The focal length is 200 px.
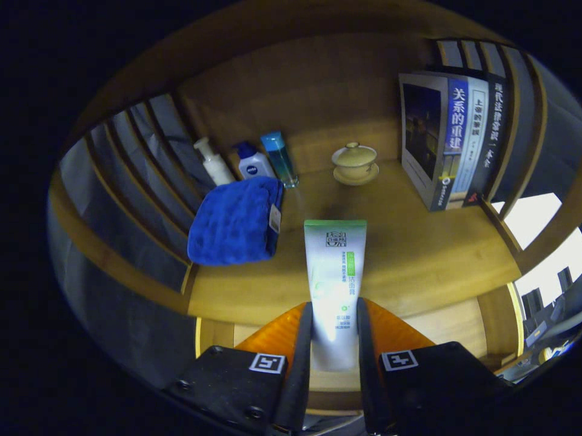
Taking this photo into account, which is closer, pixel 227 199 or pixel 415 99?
pixel 415 99

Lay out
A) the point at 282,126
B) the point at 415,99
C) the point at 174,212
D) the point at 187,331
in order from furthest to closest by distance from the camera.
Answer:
1. the point at 282,126
2. the point at 174,212
3. the point at 187,331
4. the point at 415,99

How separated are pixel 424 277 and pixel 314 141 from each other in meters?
0.369

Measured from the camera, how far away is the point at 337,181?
417 millimetres

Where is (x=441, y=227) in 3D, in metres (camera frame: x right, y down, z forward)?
(0.231, 0.015, 0.245)

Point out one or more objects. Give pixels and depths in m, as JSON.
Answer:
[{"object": "blue bottle", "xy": [279, 158], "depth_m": 0.387}, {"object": "white pump bottle", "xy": [213, 161], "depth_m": 0.411}, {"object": "blue cap", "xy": [245, 150], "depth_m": 0.388}, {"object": "folded blue towel", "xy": [235, 221], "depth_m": 0.334}, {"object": "open drawer", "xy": [450, 324], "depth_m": 0.217}, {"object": "saucer", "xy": [355, 182], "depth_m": 0.368}]

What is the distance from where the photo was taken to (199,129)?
0.392 meters

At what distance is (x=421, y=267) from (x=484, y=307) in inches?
7.87

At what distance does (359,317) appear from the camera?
0.104 m

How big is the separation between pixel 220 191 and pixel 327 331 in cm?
37.5

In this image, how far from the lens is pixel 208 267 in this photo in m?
0.356

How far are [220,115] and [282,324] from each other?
0.452m

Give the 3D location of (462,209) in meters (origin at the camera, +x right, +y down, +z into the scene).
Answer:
(0.288, -0.021, 0.246)

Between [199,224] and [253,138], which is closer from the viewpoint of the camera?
[199,224]

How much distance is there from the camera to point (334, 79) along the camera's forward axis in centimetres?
28.2

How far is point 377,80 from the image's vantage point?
0.871ft

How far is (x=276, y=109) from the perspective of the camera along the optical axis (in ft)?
1.159

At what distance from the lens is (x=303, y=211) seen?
15.02 inches
